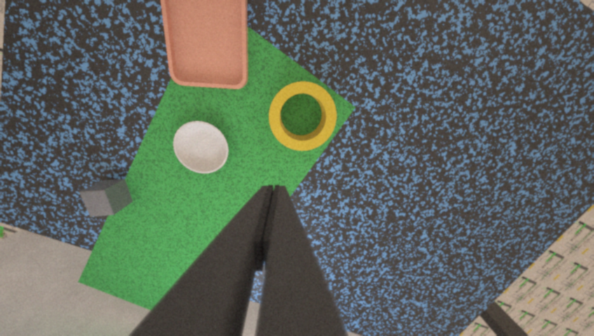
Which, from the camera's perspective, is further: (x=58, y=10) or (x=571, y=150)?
(x=571, y=150)

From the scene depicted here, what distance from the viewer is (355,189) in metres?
0.451

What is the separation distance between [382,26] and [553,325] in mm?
2555

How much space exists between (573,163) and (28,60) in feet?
3.388

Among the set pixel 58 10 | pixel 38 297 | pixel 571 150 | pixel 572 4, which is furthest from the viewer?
pixel 38 297

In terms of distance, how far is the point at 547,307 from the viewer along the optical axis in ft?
4.988

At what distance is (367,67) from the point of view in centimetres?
37.3

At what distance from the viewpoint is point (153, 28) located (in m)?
0.343

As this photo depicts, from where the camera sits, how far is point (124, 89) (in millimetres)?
371

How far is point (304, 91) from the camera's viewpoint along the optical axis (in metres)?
0.337

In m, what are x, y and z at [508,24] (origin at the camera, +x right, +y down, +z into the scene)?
(0.352, -0.240, 0.359)

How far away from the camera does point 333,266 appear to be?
1.695 feet

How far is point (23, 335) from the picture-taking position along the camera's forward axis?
443 mm

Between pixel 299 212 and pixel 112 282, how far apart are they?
47.6 cm

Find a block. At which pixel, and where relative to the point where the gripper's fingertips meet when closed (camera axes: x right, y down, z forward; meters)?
[107, 197], offset (-0.325, 0.039, 0.274)

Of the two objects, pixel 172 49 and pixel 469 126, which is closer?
pixel 172 49

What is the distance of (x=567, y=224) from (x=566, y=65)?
0.365m

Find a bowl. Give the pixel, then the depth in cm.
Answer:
(200, 147), 40.5 cm

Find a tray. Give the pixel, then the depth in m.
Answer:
(207,41), 0.349 m

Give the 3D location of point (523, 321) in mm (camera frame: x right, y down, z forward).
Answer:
(1649, 1116, 1563)
